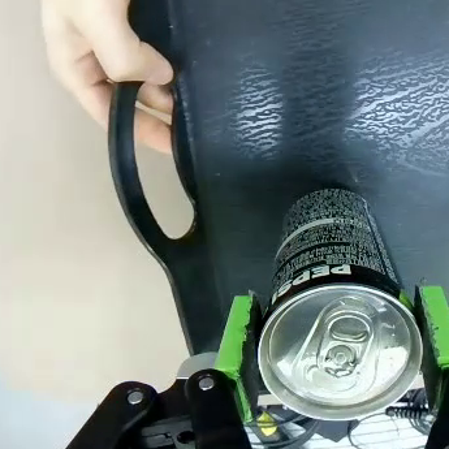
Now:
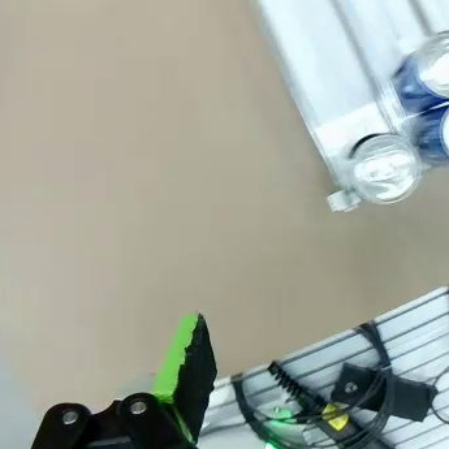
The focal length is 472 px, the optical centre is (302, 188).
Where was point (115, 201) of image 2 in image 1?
[118, 252]
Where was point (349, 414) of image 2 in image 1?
[280, 426]
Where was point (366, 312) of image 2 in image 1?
hidden
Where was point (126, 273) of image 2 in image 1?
[117, 314]
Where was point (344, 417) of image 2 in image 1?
[274, 426]
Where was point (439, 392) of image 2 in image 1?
[358, 423]
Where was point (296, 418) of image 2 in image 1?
hidden
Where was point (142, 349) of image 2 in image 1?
[119, 371]
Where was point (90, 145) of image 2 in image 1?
[100, 192]
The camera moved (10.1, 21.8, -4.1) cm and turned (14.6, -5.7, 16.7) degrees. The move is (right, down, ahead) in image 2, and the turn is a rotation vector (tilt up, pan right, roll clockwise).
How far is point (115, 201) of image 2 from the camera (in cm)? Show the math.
Same point in image 1: (118, 252)
Lens distortion: too large to triangulate
Depth ≈ 49.1 cm
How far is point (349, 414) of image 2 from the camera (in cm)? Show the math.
Same point in image 1: (280, 426)
Lens distortion: too large to triangulate
Depth ≈ 63.9 cm
